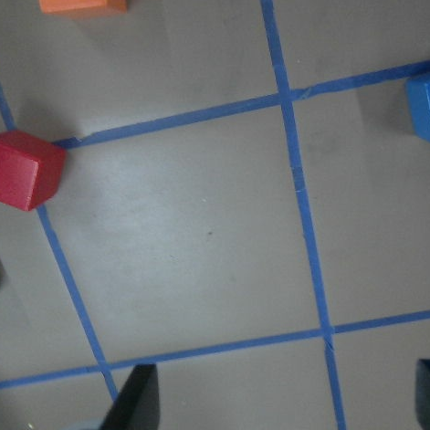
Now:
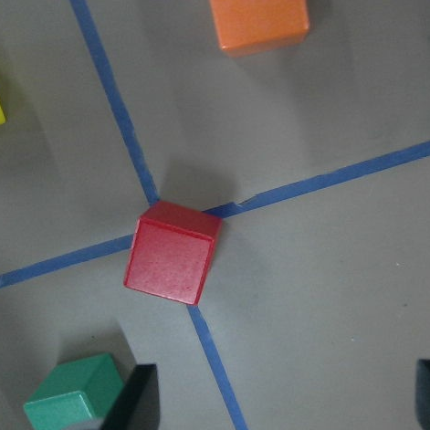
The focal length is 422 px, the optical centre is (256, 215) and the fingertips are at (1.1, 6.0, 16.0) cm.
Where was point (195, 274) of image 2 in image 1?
[29, 187]
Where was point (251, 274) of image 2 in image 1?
[91, 197]
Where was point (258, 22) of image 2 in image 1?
out of view
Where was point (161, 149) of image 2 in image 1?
[16, 87]
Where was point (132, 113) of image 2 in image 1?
out of view
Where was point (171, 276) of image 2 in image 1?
[11, 187]
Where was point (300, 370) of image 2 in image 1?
[131, 278]
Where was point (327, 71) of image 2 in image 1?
[146, 38]
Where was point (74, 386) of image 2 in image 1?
out of view
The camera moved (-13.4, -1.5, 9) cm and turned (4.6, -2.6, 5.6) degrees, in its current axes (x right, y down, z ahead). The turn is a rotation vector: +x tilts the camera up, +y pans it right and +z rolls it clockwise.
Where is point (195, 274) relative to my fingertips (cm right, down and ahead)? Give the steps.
Same point in image 1: (29, 187)
Lens distortion: small
Without the rotation = (29, 187) rotated by (-4.6, 2.6, -5.6) degrees = (53, 242)
Disparity in x = 53 - 195 = -142 px
Pixels from centre = 53 - 256 = -203 px
Depth = (focal length * move right - pixels from centre * move ahead) / disparity = (422 * (-13.4) - (-203) * 9) / (-142) = (-5654.8 - (-1827)) / (-142) = -3827.8 / (-142) = 27.0 cm
Right of the camera = (x - centre x) * depth / focal length = (195 - 256) * 27.0 / 422 = -3.9 cm
Down from the camera = (y - centre y) * depth / focal length = (274 - 215) * 27.0 / 422 = 3.8 cm
From the fingertips = (right, down, depth) - fingertips = (-3.9, 3.8, 27.0) - (1.1, 6.0, 16.0) = (-5.0, -2.2, 11.0) cm
Between the fingers? no
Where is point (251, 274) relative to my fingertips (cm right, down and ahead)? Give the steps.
Same point in image 1: (91, 197)
Lens distortion: small
Without the rotation = (91, 197) rotated by (-4.6, 2.6, -5.6) degrees = (113, 246)
Disparity in x = 113 - 251 = -138 px
Pixels from centre = 113 - 256 = -143 px
Depth = (focal length * move right - pixels from centre * move ahead) / disparity = (422 * (-13.4) - (-143) * 9) / (-138) = (-5654.8 - (-1287)) / (-138) = -4367.8 / (-138) = 31.7 cm
Right of the camera = (x - centre x) * depth / focal length = (251 - 256) * 31.7 / 422 = -0.4 cm
Down from the camera = (y - centre y) * depth / focal length = (274 - 215) * 31.7 / 422 = 4.4 cm
From the fingertips = (right, down, depth) - fingertips = (-0.4, 4.4, 31.7) - (1.1, 6.0, 16.0) = (-1.5, -1.6, 15.7) cm
Between the fingers? no
